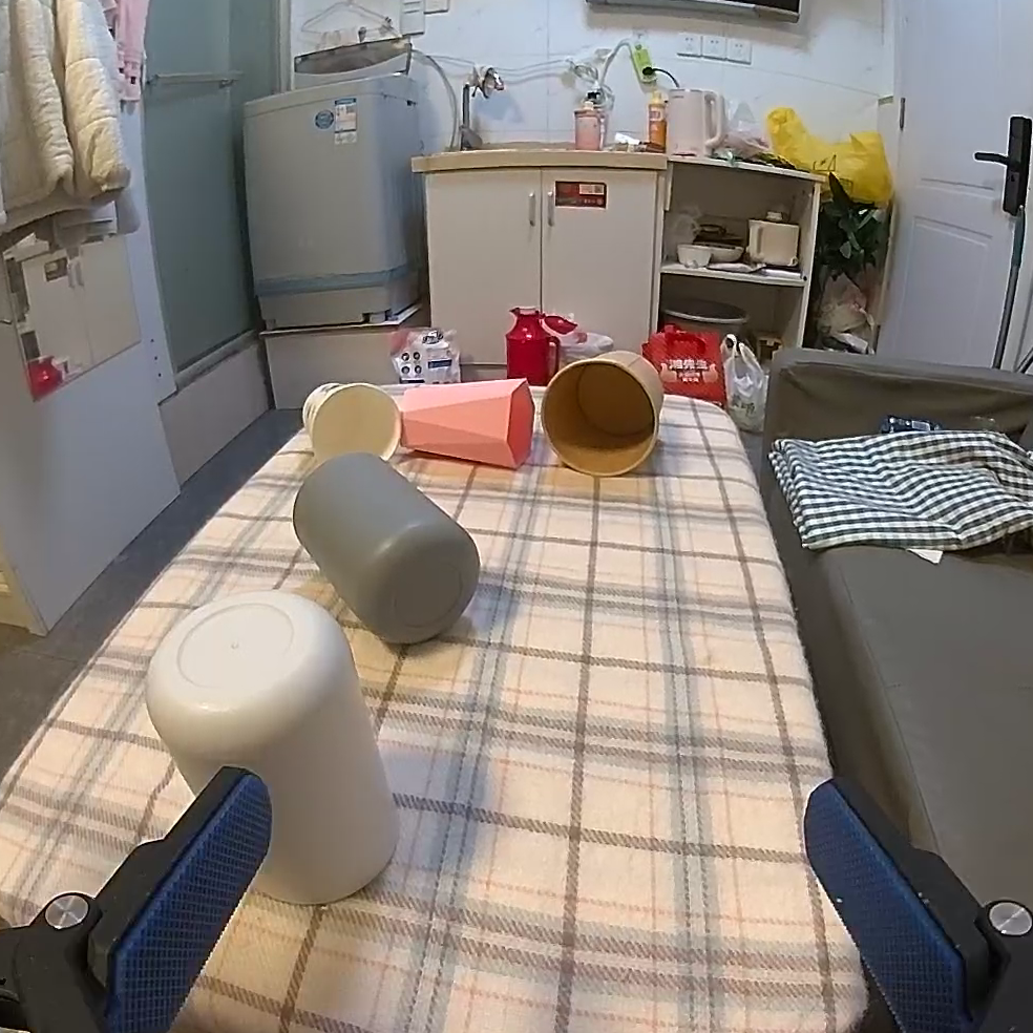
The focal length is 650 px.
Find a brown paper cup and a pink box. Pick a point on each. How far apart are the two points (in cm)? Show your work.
Brown paper cup: at (602, 407), depth ≈ 52.2 cm
Pink box: at (479, 422), depth ≈ 46.1 cm
Gap across the image ≈ 10.0 cm
Depth gap = 52.2 − 46.1 = 6.1 cm
Distance = √(gap across the image² + depth gap²) = √(10.0² + 6.1²) = 11.7 cm
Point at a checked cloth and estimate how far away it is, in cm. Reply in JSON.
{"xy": [595, 929], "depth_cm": 20.8}
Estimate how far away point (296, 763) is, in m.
0.172
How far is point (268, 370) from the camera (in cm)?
197.5
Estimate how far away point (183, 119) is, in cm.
123.4
